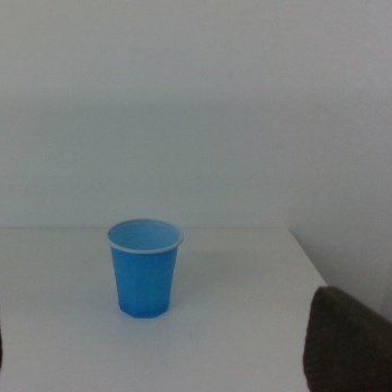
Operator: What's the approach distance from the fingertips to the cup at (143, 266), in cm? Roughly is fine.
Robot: 30 centimetres
